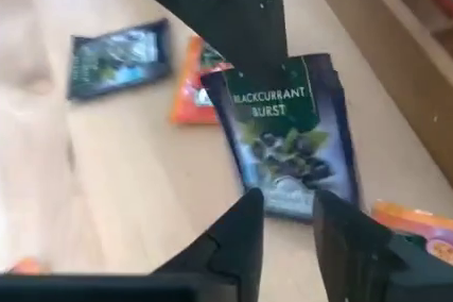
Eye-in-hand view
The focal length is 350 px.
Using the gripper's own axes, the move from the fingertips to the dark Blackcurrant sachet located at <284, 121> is 0.0 cm to the left, 1.8 cm up and 3.8 cm forward.
